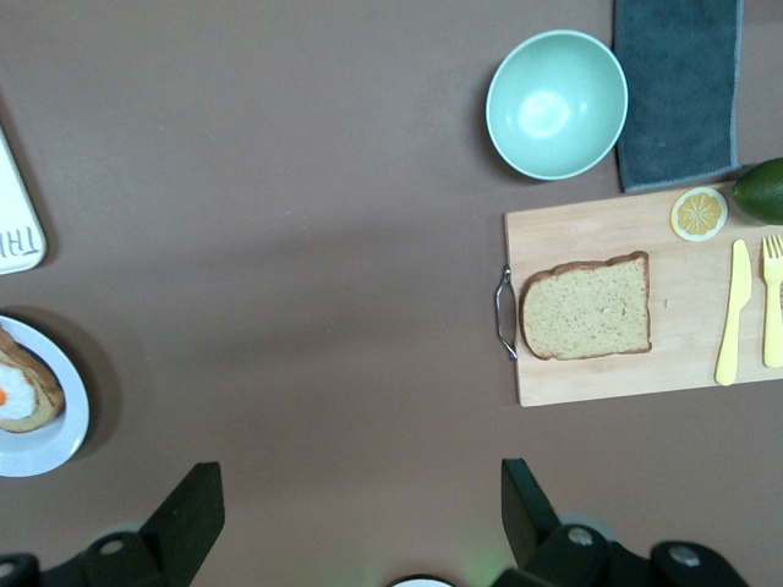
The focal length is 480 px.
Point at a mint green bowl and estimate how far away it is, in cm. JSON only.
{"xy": [558, 91], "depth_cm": 47.8}
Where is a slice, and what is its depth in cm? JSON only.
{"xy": [582, 308], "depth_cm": 53.2}
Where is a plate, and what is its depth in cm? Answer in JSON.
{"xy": [39, 451], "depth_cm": 59.9}
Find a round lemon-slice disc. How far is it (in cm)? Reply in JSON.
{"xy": [700, 210], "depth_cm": 50.6}
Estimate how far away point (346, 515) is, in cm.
63.7
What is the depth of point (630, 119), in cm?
49.3
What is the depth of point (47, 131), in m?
0.518
